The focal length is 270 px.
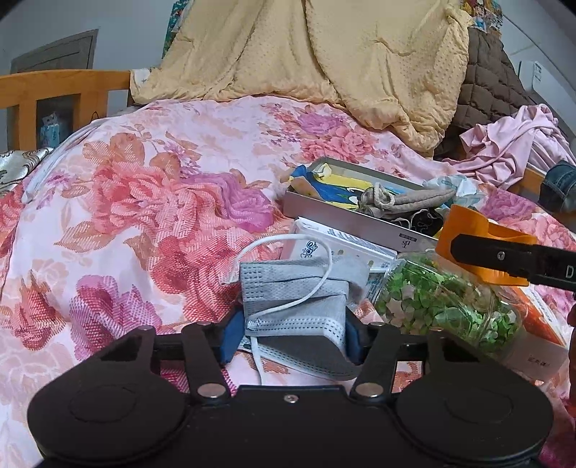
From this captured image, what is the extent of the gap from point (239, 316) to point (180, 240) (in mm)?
95

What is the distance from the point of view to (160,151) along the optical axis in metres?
0.30

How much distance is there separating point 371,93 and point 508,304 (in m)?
0.85

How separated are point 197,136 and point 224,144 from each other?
0.08 metres

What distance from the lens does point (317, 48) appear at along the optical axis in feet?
2.62

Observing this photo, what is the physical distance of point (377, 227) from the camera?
0.32 meters

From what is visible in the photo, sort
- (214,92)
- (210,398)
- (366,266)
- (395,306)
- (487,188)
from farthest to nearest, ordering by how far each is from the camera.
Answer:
1. (214,92)
2. (487,188)
3. (395,306)
4. (366,266)
5. (210,398)

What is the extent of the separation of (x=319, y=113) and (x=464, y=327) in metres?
0.75

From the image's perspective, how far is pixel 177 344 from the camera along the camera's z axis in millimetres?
87

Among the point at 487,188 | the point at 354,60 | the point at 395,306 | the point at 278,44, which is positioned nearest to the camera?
the point at 395,306

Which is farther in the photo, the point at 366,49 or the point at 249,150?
the point at 366,49

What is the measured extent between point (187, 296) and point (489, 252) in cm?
18.8

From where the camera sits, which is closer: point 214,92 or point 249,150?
point 249,150

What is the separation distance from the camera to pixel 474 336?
154 mm

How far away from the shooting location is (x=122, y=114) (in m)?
0.50

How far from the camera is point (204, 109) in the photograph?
58.4 centimetres

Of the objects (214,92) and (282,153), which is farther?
(214,92)

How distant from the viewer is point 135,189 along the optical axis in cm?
22.7

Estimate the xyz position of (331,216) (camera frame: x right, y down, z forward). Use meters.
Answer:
(0.049, -0.040, 0.335)

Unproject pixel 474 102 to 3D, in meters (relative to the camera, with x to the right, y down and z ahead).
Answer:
(0.623, -0.499, 0.661)

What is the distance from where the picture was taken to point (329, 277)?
139mm

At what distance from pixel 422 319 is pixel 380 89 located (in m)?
0.95

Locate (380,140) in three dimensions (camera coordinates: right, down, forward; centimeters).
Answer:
(26.0, -31.7, 72.0)
